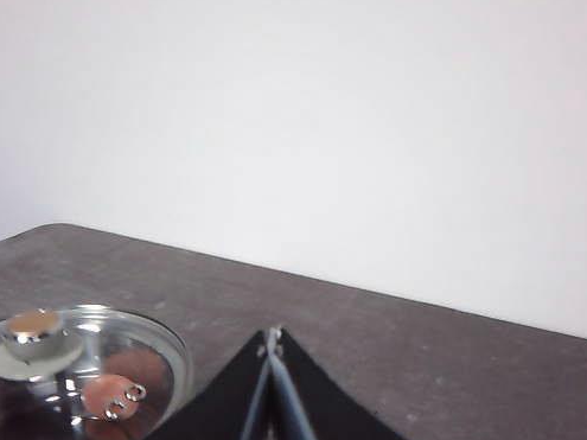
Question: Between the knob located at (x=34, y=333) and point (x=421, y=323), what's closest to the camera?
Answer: Closer: the knob located at (x=34, y=333)

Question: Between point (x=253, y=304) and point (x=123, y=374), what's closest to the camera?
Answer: Closer: point (x=123, y=374)

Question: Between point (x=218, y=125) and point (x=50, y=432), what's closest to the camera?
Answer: Closer: point (x=50, y=432)

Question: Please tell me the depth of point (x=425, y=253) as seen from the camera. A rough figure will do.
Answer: Roughly 0.82 m from the viewpoint.

